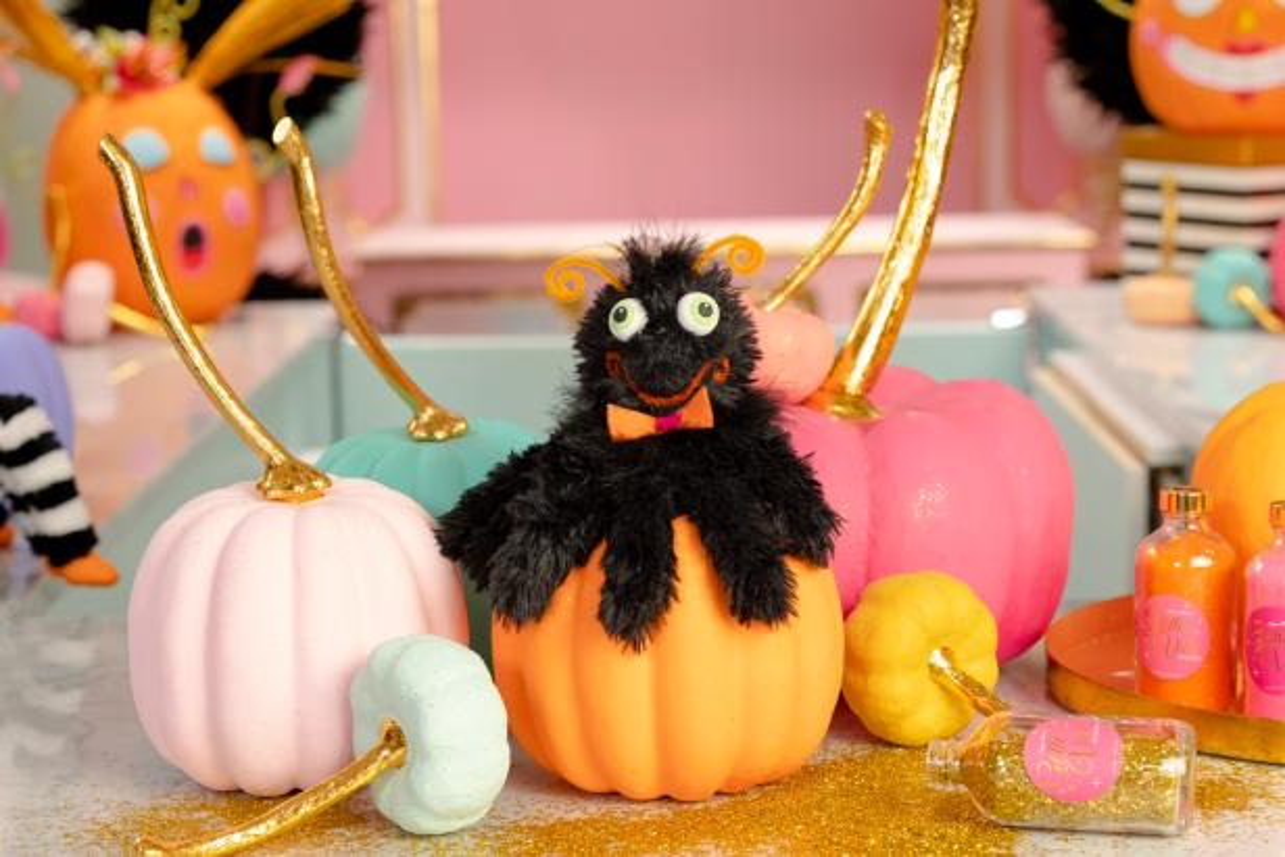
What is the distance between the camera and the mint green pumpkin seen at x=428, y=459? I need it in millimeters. It's roughly 1466 mm from the lens.
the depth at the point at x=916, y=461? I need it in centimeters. The point at x=916, y=461 sits about 145.3 cm away.
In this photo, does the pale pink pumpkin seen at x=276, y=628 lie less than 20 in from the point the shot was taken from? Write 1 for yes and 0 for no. 0
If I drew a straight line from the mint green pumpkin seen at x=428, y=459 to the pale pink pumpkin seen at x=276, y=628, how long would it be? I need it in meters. Roughly 0.184 m.
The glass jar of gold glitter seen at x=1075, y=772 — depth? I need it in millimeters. About 1270 mm from the camera.
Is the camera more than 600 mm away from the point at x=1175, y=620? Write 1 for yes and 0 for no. 1
